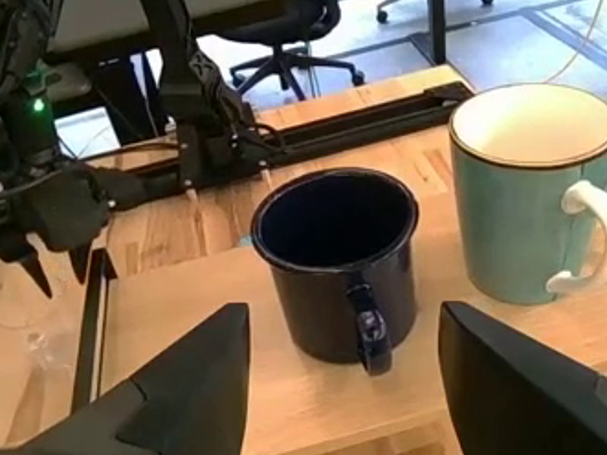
| physical length of the black mug at pixel x=334, y=222 | 12.6 cm |
| the black mug at pixel x=334, y=222 real width | 8.4 cm |
| the teal mug at pixel x=534, y=131 / the black mug at pixel x=334, y=222 distance | 14.1 cm |
| camera range to the teal mug at pixel x=534, y=131 | 34.2 cm |
